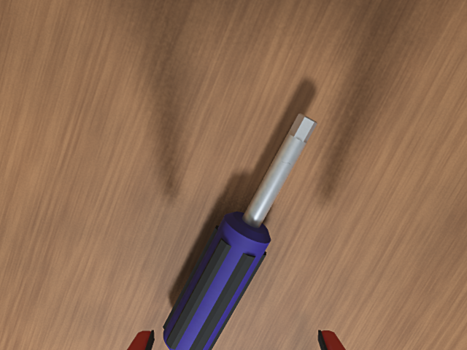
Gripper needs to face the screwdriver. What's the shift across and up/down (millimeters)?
2 mm to the left, 23 mm up.
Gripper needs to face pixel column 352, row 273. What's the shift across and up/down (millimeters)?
60 mm to the right, 2 mm up.
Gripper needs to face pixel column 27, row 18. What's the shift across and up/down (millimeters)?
94 mm to the left, 126 mm up.
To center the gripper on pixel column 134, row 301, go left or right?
Left.
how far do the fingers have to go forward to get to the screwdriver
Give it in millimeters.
22 mm.
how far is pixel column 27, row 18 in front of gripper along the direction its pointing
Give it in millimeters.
49 mm.
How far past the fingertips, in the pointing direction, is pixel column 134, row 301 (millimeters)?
49 mm.
